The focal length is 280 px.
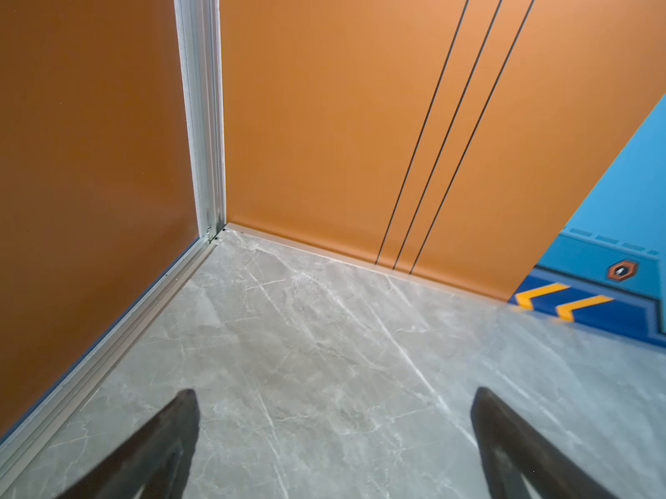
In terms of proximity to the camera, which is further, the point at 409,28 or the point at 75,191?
the point at 409,28

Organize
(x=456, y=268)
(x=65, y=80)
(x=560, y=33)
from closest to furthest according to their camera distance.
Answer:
(x=65, y=80) → (x=560, y=33) → (x=456, y=268)

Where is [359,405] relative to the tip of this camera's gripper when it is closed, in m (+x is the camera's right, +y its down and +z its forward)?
(0.031, 0.124, 0.240)

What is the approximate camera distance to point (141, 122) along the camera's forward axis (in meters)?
0.347

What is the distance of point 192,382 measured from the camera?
1.049 ft

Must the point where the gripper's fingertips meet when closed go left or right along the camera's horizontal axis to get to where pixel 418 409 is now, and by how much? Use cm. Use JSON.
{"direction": "right", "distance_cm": 10.5}

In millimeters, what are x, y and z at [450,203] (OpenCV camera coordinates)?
(202, -74, 478)

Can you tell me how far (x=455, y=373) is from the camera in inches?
15.46

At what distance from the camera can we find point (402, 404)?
1.130 feet

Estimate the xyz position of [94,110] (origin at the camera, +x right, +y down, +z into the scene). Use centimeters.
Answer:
(-24.2, -13.2, 28.5)

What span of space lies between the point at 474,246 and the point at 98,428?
56.7 centimetres

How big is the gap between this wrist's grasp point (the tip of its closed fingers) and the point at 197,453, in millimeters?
258

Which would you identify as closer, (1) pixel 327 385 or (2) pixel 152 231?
(1) pixel 327 385

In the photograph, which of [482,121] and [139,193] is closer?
[139,193]

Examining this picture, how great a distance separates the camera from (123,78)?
30.7cm

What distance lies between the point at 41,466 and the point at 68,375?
87mm

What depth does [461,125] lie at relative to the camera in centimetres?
40.9

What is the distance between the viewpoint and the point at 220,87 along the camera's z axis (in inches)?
17.37

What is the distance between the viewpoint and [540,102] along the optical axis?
0.376 m

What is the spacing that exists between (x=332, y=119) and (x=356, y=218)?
0.169 m

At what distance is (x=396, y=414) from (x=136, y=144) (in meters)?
0.441

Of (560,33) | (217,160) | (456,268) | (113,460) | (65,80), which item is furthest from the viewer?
(456,268)

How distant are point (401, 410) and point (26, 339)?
15.71 inches

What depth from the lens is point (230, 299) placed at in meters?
0.415

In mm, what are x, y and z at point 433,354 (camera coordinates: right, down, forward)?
(147, 143, 410)

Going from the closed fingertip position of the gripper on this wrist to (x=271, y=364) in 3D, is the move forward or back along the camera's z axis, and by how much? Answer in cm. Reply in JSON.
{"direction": "forward", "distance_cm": 25.8}

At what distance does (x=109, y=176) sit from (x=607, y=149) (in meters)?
0.653
